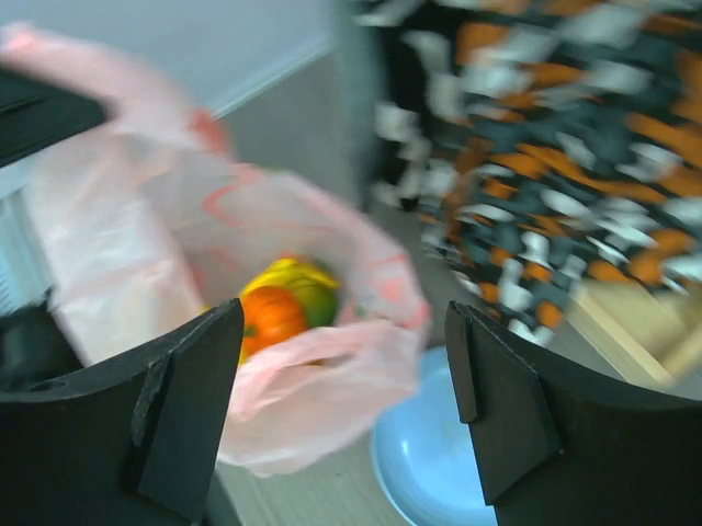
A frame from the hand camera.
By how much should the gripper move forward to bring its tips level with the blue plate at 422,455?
The fingertips would come level with the blue plate at 422,455 after a forward move of 5.5 cm.

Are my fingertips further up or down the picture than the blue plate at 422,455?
In the picture, the fingertips appear further up.

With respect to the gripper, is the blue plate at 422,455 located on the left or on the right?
In this image, the blue plate at 422,455 sits on the gripper's right.

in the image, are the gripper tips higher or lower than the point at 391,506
The gripper tips are higher in the image.

